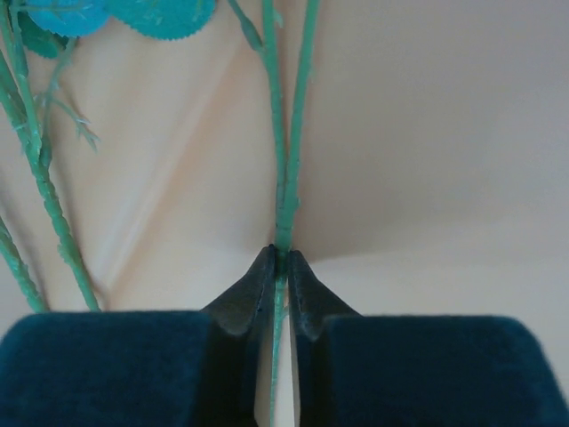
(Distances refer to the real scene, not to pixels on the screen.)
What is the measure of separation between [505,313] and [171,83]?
0.165 metres

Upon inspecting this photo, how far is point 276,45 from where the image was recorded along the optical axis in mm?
124

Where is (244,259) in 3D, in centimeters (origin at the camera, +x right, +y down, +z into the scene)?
(-1.8, 2.1, 15.6)

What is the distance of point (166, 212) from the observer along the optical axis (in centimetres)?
15.5

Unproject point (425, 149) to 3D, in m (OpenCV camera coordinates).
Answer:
(0.051, -0.023, 0.129)

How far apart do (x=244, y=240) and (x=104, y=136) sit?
74mm

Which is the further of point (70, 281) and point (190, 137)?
point (70, 281)

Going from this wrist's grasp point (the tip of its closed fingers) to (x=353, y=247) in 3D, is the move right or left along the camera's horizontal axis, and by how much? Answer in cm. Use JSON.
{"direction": "right", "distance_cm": 3.0}

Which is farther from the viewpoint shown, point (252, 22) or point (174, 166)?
point (174, 166)

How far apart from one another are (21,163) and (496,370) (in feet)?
0.635

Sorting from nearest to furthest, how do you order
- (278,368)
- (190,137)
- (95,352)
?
(95,352) → (190,137) → (278,368)

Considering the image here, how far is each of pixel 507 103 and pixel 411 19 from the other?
1.73 inches

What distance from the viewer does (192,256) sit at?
16.0cm

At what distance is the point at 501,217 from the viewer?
132 millimetres

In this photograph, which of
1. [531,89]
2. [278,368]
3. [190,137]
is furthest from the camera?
[278,368]

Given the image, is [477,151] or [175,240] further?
[175,240]

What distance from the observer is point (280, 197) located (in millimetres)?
143

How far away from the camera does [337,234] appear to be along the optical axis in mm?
145

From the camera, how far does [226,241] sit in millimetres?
155

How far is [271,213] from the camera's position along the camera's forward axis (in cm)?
14.7

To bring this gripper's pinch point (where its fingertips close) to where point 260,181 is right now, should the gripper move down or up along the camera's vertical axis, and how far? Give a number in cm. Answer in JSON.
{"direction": "up", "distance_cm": 3.1}

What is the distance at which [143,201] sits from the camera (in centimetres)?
15.5

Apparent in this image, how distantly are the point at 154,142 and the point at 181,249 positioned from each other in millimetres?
49

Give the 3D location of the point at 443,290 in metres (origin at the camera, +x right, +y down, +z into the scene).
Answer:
(0.066, 0.033, 0.146)

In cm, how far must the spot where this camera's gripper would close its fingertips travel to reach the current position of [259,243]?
1.2

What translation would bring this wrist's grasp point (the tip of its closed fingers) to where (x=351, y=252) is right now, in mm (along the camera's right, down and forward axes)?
(29, -2, -2)
